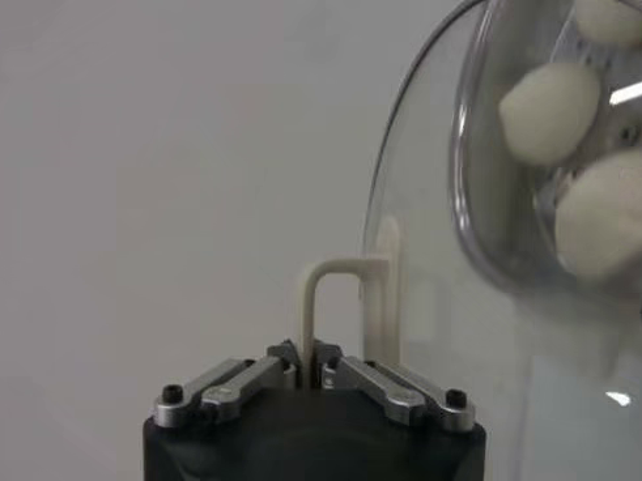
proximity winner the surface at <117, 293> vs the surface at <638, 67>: The surface at <638, 67>.
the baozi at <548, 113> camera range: 32.4 centimetres.
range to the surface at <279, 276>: 54.0 centimetres.
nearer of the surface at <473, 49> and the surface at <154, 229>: The surface at <473, 49>.
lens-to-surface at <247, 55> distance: 54.6 centimetres.
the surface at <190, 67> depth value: 53.6 centimetres.
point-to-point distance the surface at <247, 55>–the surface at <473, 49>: 29.8 centimetres.
